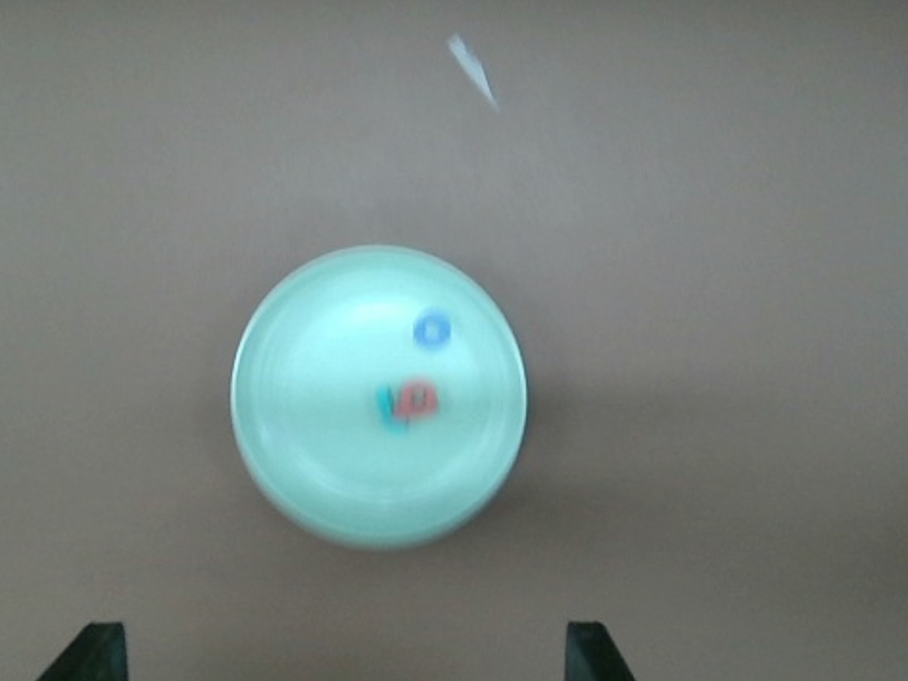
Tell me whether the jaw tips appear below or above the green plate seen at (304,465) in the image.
Below.
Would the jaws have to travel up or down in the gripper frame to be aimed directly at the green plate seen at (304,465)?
Down.
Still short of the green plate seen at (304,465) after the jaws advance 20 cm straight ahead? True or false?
True.
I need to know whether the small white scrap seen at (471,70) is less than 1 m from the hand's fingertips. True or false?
True.
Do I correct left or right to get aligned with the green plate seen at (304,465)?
Left.
